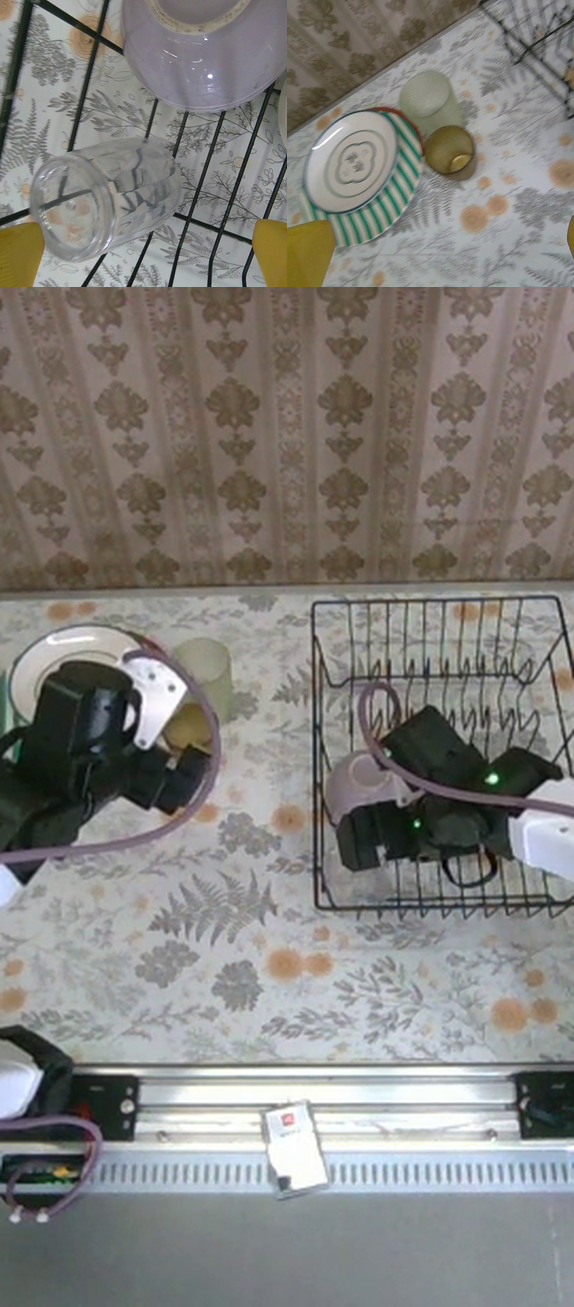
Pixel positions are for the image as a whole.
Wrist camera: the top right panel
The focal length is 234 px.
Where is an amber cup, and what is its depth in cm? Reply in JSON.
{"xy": [450, 149], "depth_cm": 38.0}
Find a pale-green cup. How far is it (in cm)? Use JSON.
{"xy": [427, 101], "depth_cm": 38.2}
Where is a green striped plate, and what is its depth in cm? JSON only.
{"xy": [388, 203], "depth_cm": 38.1}
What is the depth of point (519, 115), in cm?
39.2
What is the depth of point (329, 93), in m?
0.565
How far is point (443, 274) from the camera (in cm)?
33.2
